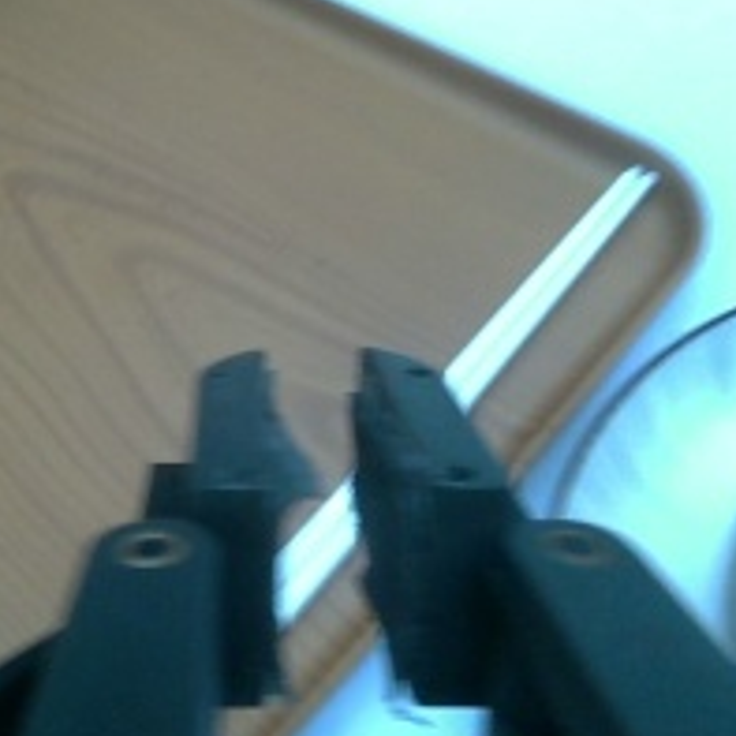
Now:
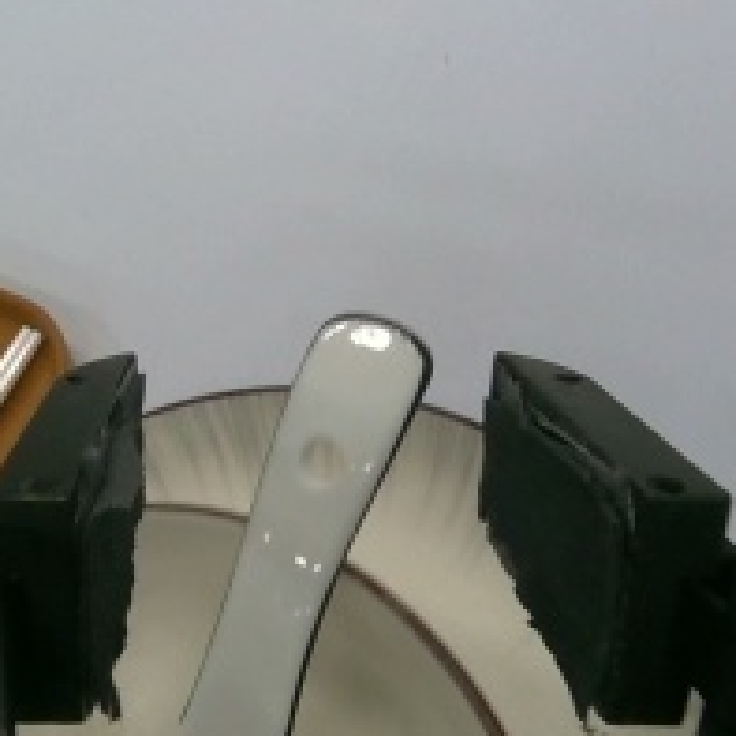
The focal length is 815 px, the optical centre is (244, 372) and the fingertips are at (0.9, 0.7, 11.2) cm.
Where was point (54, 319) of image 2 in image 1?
[688, 169]
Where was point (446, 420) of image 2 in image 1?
out of view
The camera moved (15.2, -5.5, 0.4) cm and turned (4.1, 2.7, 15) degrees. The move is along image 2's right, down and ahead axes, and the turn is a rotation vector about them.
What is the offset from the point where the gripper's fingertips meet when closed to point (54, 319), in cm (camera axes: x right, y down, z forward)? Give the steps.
Same point in image 1: (688, 169)
Lens distortion: small
Corrected for the turn = (688, 169) rotated by (-4.1, -2.7, -15) degrees = (575, 135)
Parallax in x = 575 - 54 = 521 px
Pixels from centre = 575 - 244 = 331 px
Depth = (focal length · move right - pixels from centre · move ahead) / parallax = (815 · 15.2 - 331 · 0.4) / 521 = (12388 - 132.4) / 521 = 12255.6 / 521 = 23.5 cm
Right of the camera = (x - centre x) · depth / focal length = (54 - 244) · 23.5 / 815 = -5.5 cm
Down from the camera = (y - centre y) · depth / focal length = (319 - 372) · 23.5 / 815 = -1.5 cm
Offset = (right, down, depth) - fingertips = (-5.5, -1.5, 23.5) - (0.9, 0.7, 11.2) = (-6.4, -2.2, 12.3) cm
If I closed now, would that point be between the fingertips? no
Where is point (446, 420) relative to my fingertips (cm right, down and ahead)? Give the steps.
Same point in image 1: out of view, so can't triangulate
Depth by eye ≈ 16.8 cm
Right of the camera = (x - centre x) · depth / focal length = (446 - 244) · 16.8 / 815 = 4.2 cm
Down from the camera = (y - centre y) · depth / focal length = (420 - 372) · 16.8 / 815 = 1.0 cm
Offset = (right, down, depth) - fingertips = (4.2, 1.0, 16.8) - (0.9, 0.7, 11.2) = (3.3, 0.3, 5.6) cm
If I closed now, would that point be between the fingertips? no
